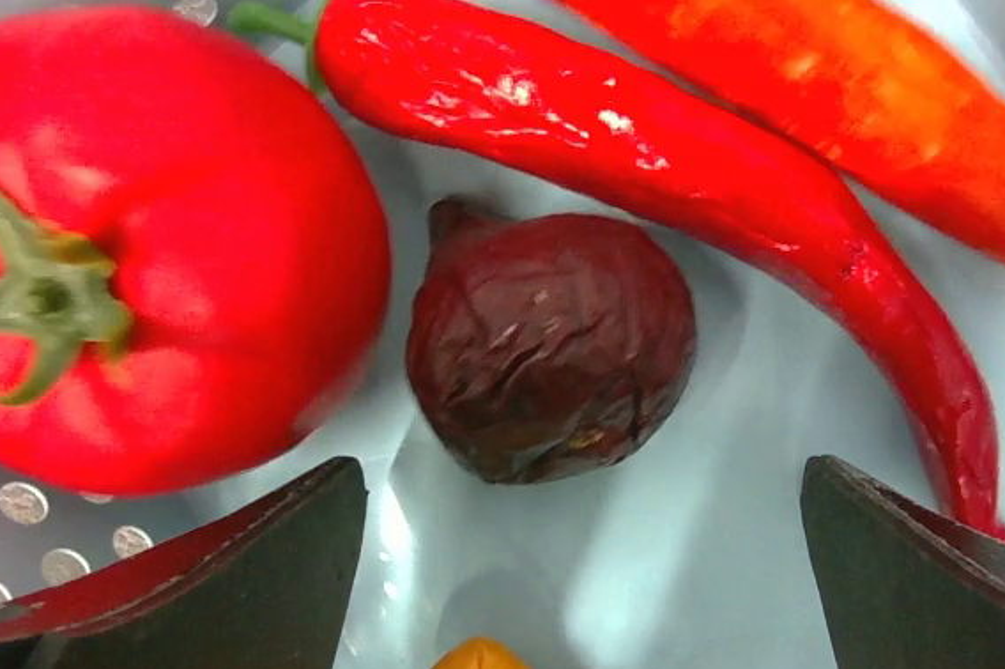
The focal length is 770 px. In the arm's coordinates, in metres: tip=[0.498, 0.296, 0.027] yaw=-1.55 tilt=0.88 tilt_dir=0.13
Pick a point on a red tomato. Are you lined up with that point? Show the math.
Red tomato: at (170, 161)
Where the gripper would land if lowered vertically: (582, 470)
Error right in the image ≈ -0.049 m
Error up in the image ≈ 0.048 m
Image right, in the arm's axes = (cos(yaw), sin(yaw)) = (cos(-1.55), sin(-1.55)) = (0.021, -1.000)
Image up, in the arm's axes = (-sin(yaw), cos(yaw)) = (1.000, 0.021)
Move = error right × image right + error up × image up = -0.049 × (0.021, -1.000) + 0.048 × (1.000, 0.021) = (0.047, 0.050) m
Target = tip + move = (0.498, 0.296) + (0.047, 0.050) = (0.545, 0.346) m
Distance to move = √(0.047² + 0.050²) = 0.069 m
Lined up (within 0.02 m)? 0.069 ≥ 0.02, so no
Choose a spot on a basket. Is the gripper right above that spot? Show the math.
Basket: at (629, 569)
Where the gripper would land if lowered vertically: (582, 470)
Error right in the image ≈ 0.009 m
Error up in the image ≈ -0.021 m
Image right, in the arm's axes = (cos(yaw), sin(yaw)) = (cos(-1.55), sin(-1.55)) = (0.021, -1.000)
Image up, in the arm's axes = (-sin(yaw), cos(yaw)) = (1.000, 0.021)
Move = error right × image right + error up × image up = 0.009 × (0.021, -1.000) + (-0.021) × (1.000, 0.021) = (-0.021, -0.009) m
Target = tip + move = (0.498, 0.296) + (-0.021, -0.009) = (0.477, 0.287) m
Distance to move = √((-0.021)² + (-0.009)²) = 0.023 m
Lined up (within 0.02 m)? 0.023 ≥ 0.02, so no
